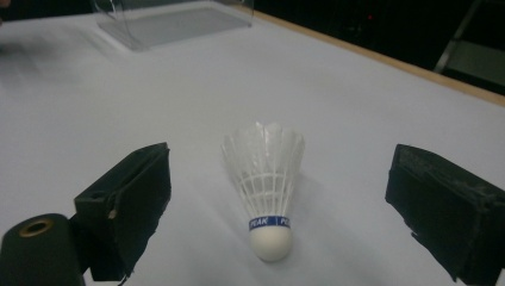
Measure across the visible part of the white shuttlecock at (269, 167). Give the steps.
True size ~ 7.5 cm
Edges: (256, 123), (291, 238)
Size in the image = sqrt((291 - 256)**2 + (238 - 123)**2) = 120 px
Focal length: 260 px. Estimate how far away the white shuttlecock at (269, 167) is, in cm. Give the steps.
Distance from the camera = focal length * true size / size in the image = 260 * 7.5 / 120 = 16.2 cm
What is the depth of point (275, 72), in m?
0.369
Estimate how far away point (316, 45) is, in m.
0.460
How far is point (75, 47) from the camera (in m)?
0.389
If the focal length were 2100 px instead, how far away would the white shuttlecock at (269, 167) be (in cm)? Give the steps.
Distance from the camera = focal length * true size / size in the image = 2100 * 7.5 / 120 = 131.2 cm
